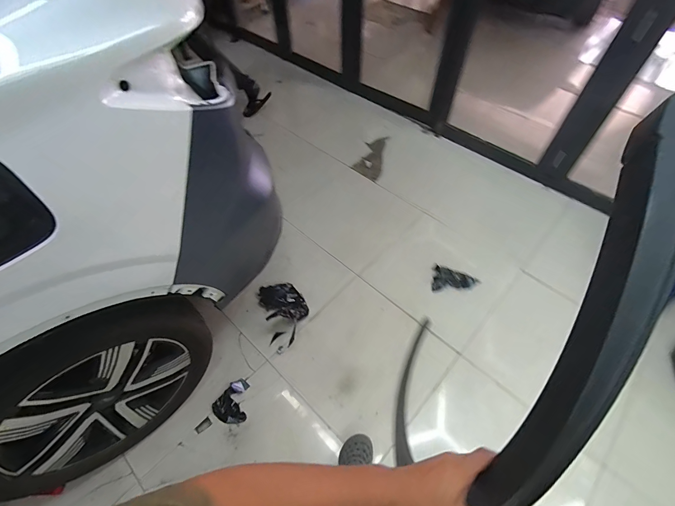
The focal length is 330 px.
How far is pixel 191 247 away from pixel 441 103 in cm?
192.6

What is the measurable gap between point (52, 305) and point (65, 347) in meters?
0.170

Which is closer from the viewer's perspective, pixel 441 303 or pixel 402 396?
pixel 402 396

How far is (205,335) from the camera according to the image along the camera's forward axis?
116.7 centimetres

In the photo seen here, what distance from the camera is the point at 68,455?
3.443ft

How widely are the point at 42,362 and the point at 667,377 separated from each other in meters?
2.243

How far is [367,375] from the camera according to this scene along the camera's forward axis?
1375 millimetres

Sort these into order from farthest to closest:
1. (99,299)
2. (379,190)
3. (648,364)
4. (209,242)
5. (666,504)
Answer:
(379,190), (648,364), (666,504), (209,242), (99,299)

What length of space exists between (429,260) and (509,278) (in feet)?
1.258

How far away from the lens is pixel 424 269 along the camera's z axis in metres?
1.696

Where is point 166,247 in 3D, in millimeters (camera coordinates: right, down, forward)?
(-420, -13, 803)

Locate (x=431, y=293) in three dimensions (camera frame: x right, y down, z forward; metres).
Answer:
(0.462, 0.199, 1.601)

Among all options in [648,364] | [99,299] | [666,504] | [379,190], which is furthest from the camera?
[379,190]

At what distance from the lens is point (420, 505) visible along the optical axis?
1.206 feet

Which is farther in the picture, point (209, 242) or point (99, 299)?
point (209, 242)

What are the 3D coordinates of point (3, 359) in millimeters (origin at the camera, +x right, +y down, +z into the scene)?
(-684, 219, 669)

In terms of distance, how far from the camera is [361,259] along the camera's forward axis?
1749 mm

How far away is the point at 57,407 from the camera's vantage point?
91.4cm

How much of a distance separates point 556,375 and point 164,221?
0.811 meters

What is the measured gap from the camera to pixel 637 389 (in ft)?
4.695

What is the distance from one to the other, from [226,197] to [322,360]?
0.867 m

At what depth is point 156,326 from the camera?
0.980m

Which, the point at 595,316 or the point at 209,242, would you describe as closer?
the point at 595,316
